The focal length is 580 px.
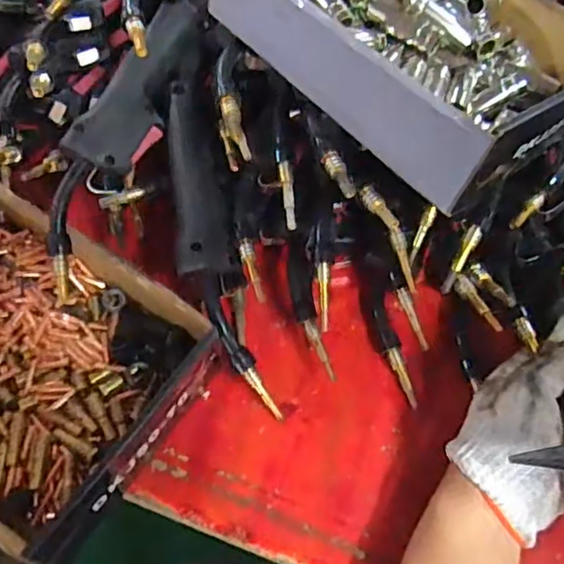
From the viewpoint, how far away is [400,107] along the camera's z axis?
1.084 ft

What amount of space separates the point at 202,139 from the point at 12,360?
8.65 inches

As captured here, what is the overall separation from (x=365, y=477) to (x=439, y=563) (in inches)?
3.20

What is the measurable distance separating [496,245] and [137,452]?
1.027 ft

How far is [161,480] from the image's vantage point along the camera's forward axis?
0.422m

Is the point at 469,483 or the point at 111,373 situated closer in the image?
the point at 469,483

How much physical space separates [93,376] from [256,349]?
12.6cm

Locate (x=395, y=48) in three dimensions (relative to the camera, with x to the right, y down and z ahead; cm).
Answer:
(7.8, -16.0, 39.1)

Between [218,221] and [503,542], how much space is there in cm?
28.2

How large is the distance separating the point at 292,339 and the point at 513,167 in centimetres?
21.3

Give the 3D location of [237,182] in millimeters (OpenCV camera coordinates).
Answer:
(-35, -77, 449)

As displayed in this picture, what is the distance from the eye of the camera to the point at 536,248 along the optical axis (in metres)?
0.446

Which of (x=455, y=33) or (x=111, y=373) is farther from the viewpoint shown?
(x=111, y=373)

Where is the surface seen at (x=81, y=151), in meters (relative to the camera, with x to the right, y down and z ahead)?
(-0.146, -0.095, 0.418)

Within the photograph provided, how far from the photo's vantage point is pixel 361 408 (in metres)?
0.454

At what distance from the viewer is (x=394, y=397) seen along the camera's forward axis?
0.456 m

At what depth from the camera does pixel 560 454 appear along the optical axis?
13.18 inches

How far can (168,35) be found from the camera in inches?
17.83

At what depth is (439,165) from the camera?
33.5 cm

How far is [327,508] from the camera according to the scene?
420 millimetres

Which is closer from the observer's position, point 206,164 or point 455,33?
point 455,33
